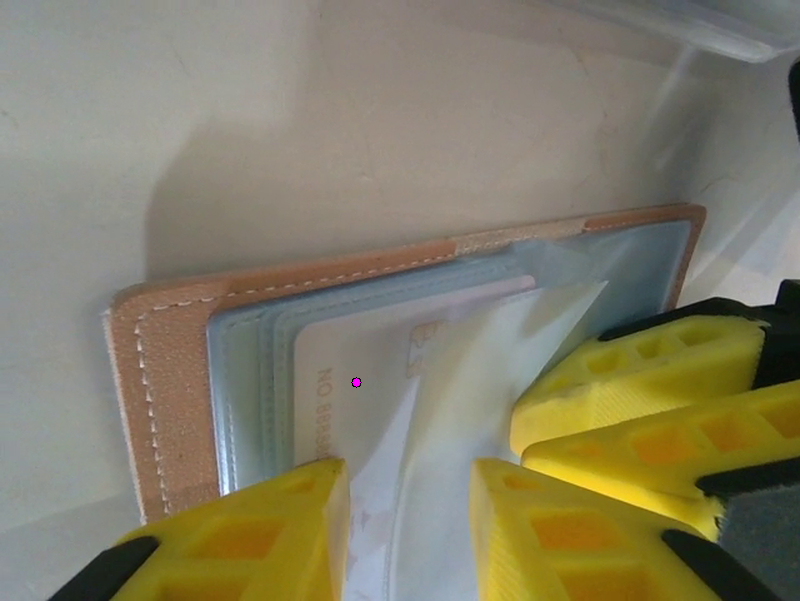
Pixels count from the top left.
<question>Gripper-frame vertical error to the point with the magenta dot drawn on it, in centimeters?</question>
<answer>up: 2.0 cm</answer>
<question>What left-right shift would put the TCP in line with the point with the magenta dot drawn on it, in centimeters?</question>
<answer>left: 1.0 cm</answer>
